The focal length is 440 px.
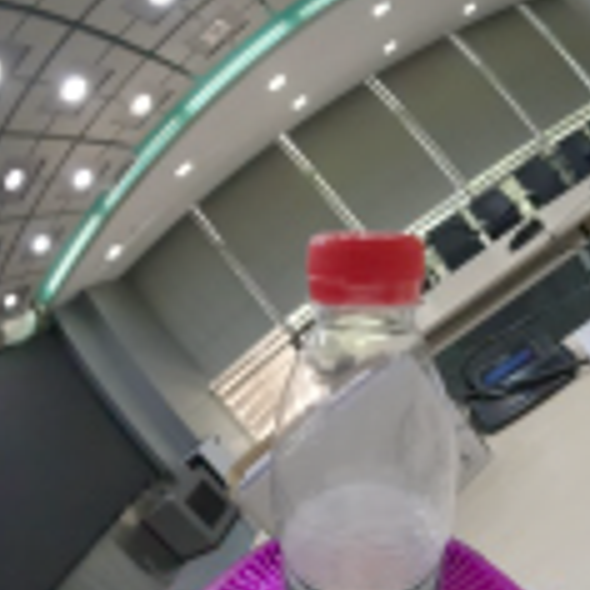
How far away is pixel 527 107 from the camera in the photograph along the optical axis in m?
4.816

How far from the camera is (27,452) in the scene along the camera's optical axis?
11.108ft

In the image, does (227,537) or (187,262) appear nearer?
(227,537)

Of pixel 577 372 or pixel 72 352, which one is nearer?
pixel 577 372

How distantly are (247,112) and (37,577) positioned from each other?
460.3 centimetres

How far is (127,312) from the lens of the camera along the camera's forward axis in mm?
5251

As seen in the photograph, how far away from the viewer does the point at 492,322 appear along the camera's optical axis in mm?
1755

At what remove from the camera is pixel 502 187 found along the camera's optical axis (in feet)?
15.587

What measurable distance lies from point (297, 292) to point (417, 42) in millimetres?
3589

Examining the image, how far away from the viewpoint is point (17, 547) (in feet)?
8.744

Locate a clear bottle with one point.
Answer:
(367, 512)

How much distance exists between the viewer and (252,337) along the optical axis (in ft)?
18.282

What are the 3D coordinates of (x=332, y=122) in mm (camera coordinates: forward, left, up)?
(5222, -395, 2199)

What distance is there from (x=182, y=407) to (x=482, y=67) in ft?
18.778

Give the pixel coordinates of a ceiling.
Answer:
(107, 12)

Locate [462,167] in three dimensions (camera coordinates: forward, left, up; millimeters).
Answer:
(5053, -2015, 1670)

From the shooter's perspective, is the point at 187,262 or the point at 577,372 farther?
the point at 187,262

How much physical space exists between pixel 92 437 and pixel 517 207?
542.2 centimetres

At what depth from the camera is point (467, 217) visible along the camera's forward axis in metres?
4.754
